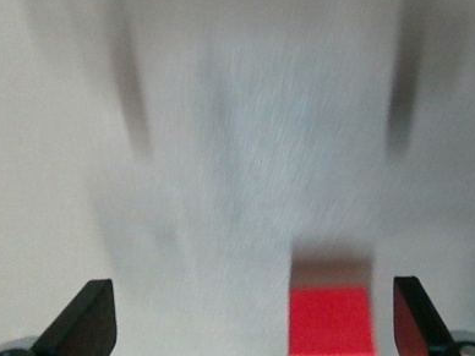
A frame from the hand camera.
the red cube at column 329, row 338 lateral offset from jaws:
right: 29mm
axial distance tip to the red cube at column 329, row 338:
28mm
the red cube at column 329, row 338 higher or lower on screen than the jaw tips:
lower
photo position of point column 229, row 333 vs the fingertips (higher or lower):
lower
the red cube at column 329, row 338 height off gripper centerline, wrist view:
down: 38mm
